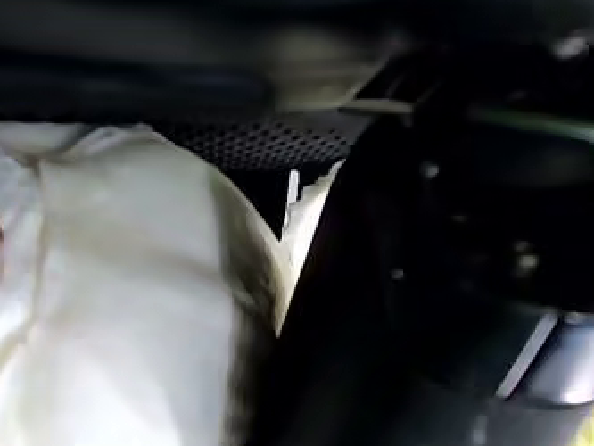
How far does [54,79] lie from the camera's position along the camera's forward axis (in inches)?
3.61

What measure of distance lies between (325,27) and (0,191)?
0.162ft

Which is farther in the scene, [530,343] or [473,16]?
[473,16]

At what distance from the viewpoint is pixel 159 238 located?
79mm

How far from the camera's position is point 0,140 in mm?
81

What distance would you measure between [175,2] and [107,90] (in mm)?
22

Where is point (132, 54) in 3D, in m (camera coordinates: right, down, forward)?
(-0.025, -0.025, 0.085)

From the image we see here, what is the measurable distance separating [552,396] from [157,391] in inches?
1.85

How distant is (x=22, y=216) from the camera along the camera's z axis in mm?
73

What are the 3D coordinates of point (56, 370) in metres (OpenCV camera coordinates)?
(-0.033, 0.020, 0.068)

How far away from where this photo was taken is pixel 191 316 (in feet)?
0.241

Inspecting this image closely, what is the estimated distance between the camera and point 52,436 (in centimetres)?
6.5

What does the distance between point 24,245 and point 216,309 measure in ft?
0.094

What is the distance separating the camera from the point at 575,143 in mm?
70

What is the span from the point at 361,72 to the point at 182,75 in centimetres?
2.7

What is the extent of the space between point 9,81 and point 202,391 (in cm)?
6.4

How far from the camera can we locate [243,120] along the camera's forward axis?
4.38 inches

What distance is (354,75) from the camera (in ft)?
0.291

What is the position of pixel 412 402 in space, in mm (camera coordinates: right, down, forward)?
(13, 21, 62)
